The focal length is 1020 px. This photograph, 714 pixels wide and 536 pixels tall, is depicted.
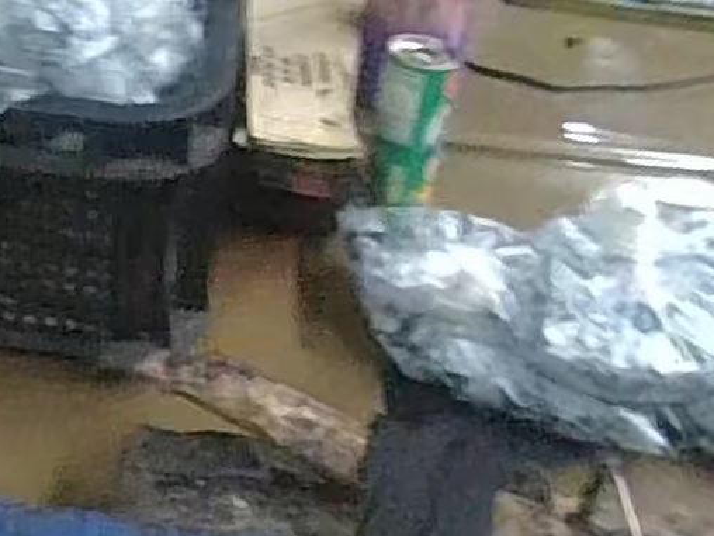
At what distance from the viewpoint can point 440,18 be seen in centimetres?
83.5

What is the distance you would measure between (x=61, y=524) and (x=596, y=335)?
309 millimetres

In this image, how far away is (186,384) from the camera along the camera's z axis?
51.5 cm

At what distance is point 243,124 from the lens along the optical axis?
71.2cm

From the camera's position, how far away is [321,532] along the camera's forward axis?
1.618ft

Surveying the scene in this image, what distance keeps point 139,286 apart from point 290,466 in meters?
0.148

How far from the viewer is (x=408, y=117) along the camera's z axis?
0.737 m

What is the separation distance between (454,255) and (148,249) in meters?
0.180

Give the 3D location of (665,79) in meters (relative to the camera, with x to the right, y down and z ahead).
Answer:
(0.311, -0.194, 1.089)

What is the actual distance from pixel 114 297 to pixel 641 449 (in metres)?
0.311

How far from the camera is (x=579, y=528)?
51.7 cm

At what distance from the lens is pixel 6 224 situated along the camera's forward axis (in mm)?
561

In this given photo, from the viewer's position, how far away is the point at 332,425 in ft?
1.668

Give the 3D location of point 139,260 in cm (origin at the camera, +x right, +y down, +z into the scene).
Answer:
(-12.4, -0.4, 56.8)

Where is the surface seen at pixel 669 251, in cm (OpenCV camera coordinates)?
(17.8, -1.0, 61.8)

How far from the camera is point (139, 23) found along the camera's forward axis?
56.4cm
